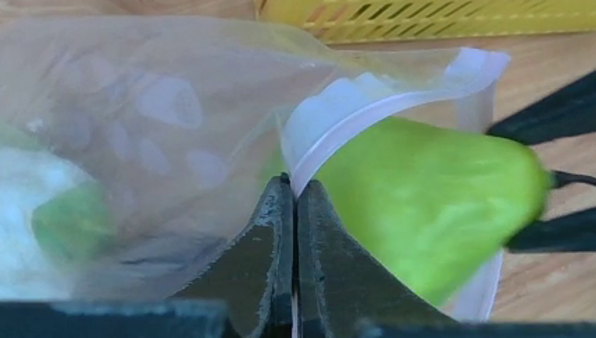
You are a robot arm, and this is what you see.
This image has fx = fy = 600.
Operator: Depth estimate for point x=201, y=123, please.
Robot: Around 12.6 inches.
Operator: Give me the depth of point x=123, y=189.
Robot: Around 12.9 inches.
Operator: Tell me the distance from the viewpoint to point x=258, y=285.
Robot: Around 3.4 inches.
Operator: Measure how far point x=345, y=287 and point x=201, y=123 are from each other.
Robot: Around 9.6 inches.
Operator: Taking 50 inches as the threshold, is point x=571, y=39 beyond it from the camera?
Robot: No.
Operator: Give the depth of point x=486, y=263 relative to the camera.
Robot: Around 7.0 inches.
